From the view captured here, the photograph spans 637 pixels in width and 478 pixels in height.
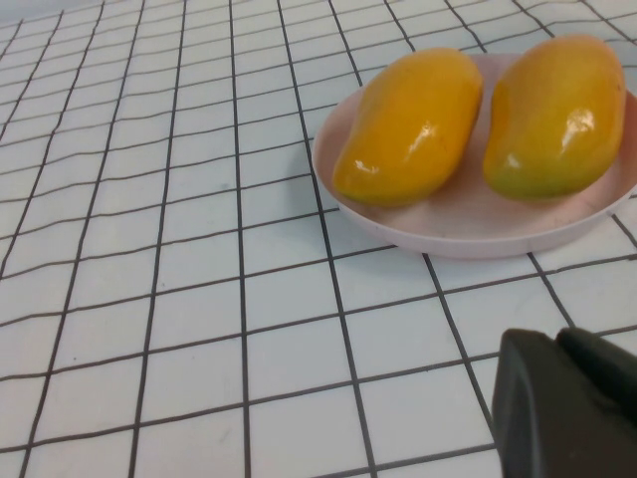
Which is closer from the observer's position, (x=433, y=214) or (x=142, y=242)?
(x=433, y=214)

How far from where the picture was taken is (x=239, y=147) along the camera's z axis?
1.342 feet

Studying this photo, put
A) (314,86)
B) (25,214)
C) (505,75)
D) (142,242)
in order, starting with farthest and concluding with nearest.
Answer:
(314,86)
(25,214)
(142,242)
(505,75)

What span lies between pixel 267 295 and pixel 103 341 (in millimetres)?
84

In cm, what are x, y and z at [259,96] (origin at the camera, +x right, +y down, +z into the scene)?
(-4.2, -11.4, 45.6)

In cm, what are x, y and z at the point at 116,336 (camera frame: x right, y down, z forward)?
(-9.9, 4.5, 30.2)

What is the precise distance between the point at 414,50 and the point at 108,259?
279mm

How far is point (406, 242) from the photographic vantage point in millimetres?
294

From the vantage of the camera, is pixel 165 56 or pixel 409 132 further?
pixel 165 56

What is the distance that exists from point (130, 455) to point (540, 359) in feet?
0.67

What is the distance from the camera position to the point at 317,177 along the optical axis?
333mm

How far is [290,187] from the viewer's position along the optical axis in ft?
1.20

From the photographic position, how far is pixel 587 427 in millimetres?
75

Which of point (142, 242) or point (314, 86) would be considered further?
point (314, 86)

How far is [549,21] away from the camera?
458 mm

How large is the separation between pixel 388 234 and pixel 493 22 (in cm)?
26.6

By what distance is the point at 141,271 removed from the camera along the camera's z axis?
334mm

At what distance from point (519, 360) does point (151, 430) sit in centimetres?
20.1

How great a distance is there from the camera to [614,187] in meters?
0.31

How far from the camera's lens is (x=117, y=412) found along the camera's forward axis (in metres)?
0.27

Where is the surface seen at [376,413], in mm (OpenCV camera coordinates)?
(25, 68, 245)

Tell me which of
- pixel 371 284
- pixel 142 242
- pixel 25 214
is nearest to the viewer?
pixel 371 284

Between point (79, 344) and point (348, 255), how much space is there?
0.469 feet
